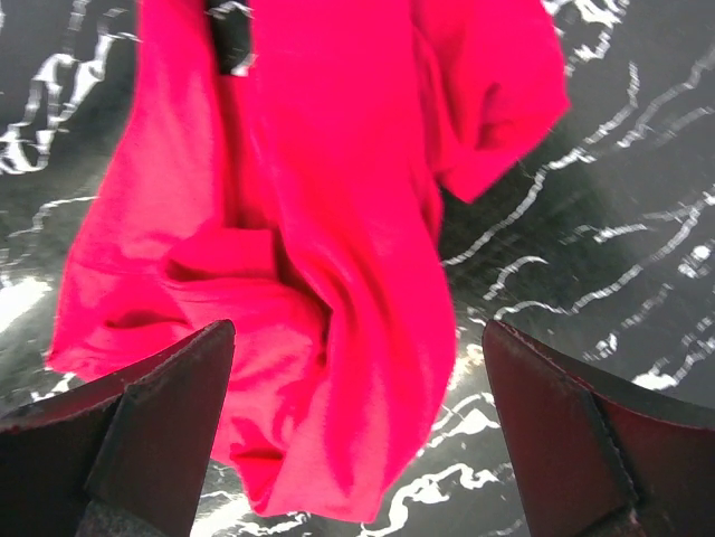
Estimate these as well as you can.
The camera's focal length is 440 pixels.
**is the camera less than 23 inches away from the spot at (84, 337)
a. No b. Yes**
b

**Is it the spot at (515, 350) or the spot at (301, 54) that's closer to the camera?
a. the spot at (301, 54) b. the spot at (515, 350)**
b

**How far back from the lens is the spot at (101, 299)?
a. 10.2 inches b. 4.7 inches**
a

**I need the actual distance from the spot at (428, 95) to the spot at (84, 337), not the on-screen one.
a. 9.2 inches b. 21.6 inches c. 14.1 inches**
a

**Which is closer to where the photo was taken from, the spot at (375, 26) or the spot at (669, 264)?
a. the spot at (375, 26) b. the spot at (669, 264)**
a

**Depth of the spot at (428, 95) from the viewer?
a. 7.9 inches b. 24.0 inches c. 16.6 inches d. 11.4 inches**
a

**What is the true 3D distance from the spot at (101, 299) to the spot at (375, 26)?
a. 15.3 inches b. 4.7 inches c. 2.6 inches d. 8.5 inches**
d

